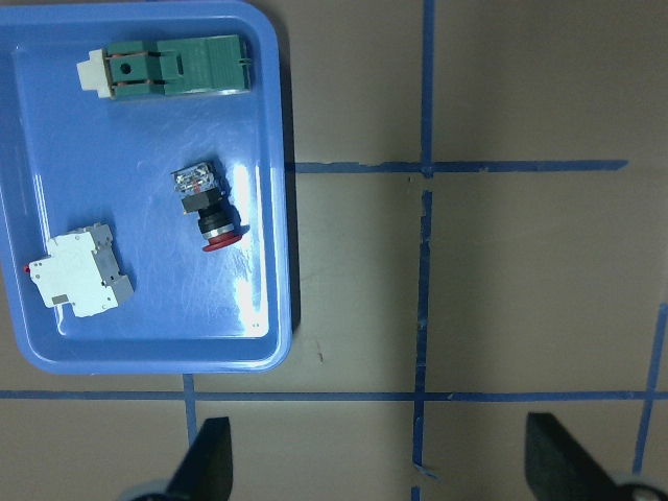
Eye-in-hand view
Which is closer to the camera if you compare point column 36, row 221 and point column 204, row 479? point column 204, row 479
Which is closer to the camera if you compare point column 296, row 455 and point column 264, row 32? point column 264, row 32
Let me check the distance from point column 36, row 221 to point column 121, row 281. approximately 98 mm
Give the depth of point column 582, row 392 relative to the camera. approximately 506 mm
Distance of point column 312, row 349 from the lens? approximately 495 mm
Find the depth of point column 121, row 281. approximately 465 mm
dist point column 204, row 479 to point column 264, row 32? approximately 364 mm
